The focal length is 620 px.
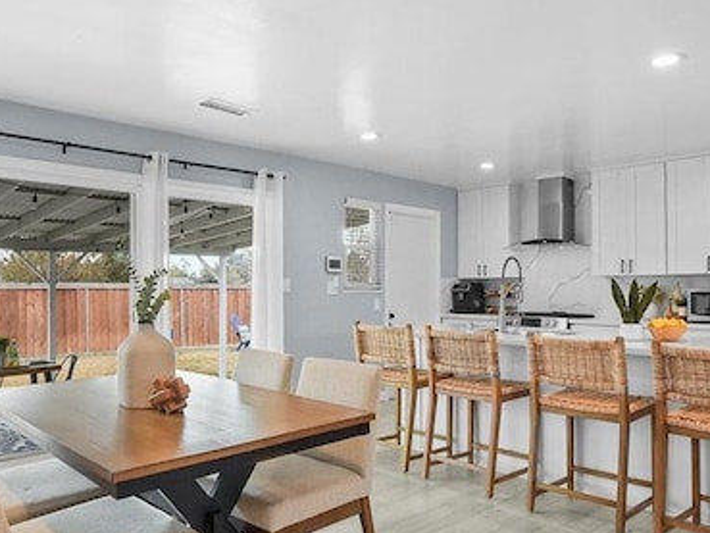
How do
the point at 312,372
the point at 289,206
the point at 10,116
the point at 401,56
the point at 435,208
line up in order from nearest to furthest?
the point at 312,372
the point at 401,56
the point at 10,116
the point at 289,206
the point at 435,208

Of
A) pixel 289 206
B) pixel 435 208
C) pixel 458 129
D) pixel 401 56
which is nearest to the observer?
pixel 401 56

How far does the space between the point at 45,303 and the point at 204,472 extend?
12.8 ft

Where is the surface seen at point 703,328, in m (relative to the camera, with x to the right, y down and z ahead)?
(3.01, 0.54, 5.49)

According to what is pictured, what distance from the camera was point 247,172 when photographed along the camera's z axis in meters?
5.31

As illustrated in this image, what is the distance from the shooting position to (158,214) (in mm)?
4575

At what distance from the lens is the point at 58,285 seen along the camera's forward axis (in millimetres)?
4967

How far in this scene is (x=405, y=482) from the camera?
3.79 meters

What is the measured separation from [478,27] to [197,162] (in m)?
2.77

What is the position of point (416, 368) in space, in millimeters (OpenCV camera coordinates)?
(398, 671, 4064)

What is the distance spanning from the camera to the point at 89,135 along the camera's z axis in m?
4.39

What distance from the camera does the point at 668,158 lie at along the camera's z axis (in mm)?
5725

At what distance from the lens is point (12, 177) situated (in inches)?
158

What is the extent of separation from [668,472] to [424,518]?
127cm

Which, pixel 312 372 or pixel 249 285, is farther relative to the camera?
pixel 249 285

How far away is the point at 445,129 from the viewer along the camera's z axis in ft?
15.8

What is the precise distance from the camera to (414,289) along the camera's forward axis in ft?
23.0

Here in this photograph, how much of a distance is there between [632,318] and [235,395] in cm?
445

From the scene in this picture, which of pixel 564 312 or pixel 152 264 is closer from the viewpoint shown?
pixel 152 264

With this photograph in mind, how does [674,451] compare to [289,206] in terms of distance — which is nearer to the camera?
[674,451]

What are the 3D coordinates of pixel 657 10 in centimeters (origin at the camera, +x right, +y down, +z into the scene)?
(130, -111, 277)

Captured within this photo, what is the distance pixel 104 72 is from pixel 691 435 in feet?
11.4

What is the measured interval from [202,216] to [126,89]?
173cm
